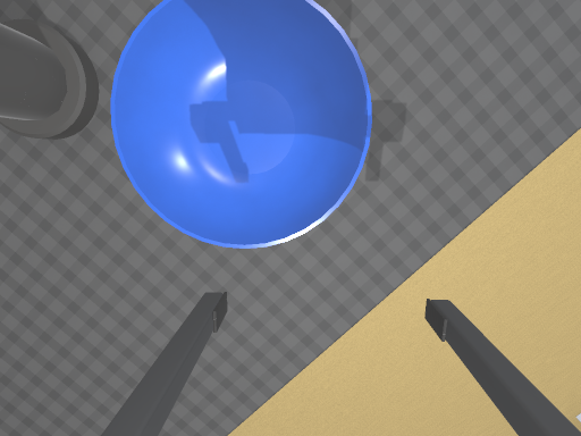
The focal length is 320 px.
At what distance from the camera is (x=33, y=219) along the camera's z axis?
0.293 m

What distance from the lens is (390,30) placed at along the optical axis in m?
0.258

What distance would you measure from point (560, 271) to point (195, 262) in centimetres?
145.9

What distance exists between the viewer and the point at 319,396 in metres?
1.331

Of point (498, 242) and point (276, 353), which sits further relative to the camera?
point (498, 242)

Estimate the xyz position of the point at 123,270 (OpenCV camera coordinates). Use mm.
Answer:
(-159, 50, 301)

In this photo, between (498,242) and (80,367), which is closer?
(80,367)

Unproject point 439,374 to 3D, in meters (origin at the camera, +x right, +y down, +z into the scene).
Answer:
(0.614, 0.642, 1.303)

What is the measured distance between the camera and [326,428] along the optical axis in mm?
1360

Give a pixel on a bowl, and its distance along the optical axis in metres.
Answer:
[241,117], 0.269 metres

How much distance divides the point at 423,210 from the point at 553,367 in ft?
4.962

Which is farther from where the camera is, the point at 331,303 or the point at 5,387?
the point at 5,387

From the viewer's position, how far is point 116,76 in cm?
22.2

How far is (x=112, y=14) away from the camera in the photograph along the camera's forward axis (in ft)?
0.851

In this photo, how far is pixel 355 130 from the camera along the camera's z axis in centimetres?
23.8

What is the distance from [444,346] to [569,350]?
50.0 cm

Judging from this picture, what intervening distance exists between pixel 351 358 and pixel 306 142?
123.0 cm

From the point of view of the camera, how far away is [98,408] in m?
0.329
